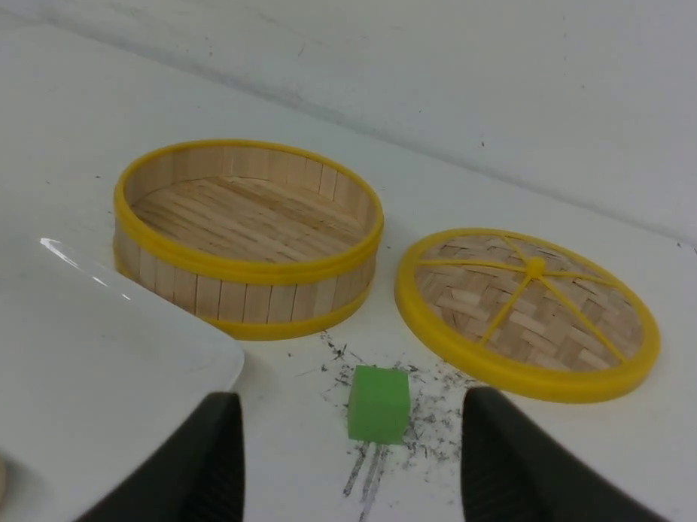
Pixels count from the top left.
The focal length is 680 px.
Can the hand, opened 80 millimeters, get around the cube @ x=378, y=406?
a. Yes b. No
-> a
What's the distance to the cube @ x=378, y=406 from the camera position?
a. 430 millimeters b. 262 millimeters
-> a
